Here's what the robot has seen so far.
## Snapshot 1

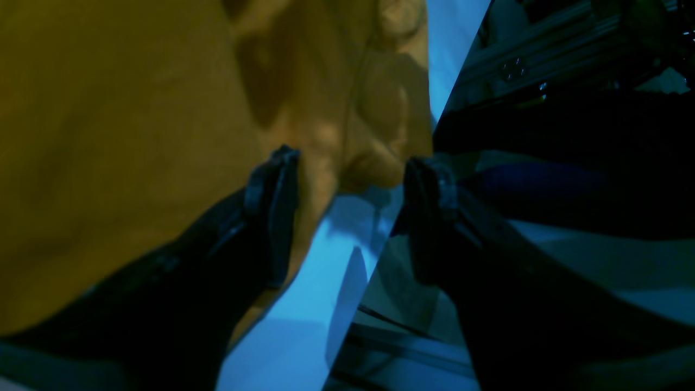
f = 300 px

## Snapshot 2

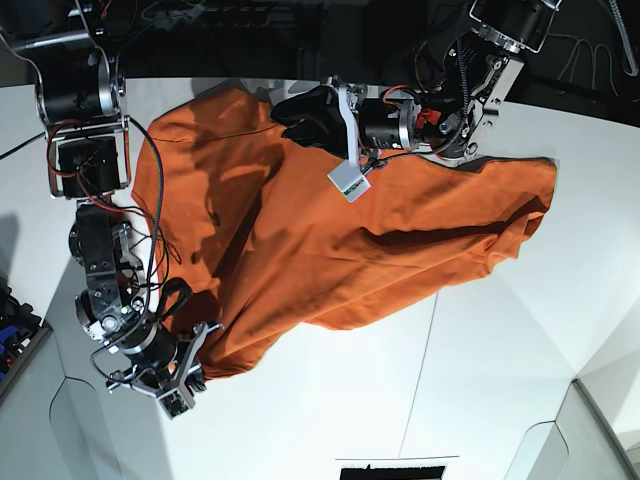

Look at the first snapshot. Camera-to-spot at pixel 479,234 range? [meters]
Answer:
0.069 meters
